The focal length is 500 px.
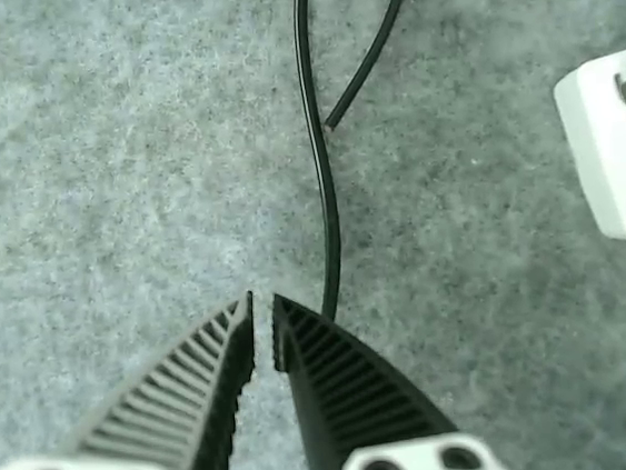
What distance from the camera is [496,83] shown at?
0.455 ft

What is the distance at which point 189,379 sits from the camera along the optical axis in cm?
9.3

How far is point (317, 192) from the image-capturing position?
0.471ft

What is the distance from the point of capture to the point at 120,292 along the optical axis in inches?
5.87

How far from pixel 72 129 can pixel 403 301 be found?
0.361 feet

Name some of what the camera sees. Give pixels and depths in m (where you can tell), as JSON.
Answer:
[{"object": "white socket", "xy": [622, 151], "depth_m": 0.122}, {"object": "black cord", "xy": [321, 185]}]

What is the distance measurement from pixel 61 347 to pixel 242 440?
0.06m

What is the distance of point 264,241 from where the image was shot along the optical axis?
0.14 meters

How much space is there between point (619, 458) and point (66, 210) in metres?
0.17

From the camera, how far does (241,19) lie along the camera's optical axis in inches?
5.73

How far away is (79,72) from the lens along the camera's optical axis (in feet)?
0.49

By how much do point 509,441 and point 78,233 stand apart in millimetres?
136

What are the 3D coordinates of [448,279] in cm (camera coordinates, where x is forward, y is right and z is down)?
(14.0, 3.7, 1.2)

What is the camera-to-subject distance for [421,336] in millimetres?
141

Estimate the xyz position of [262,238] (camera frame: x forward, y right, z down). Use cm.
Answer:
(14.5, -1.4, 0.1)
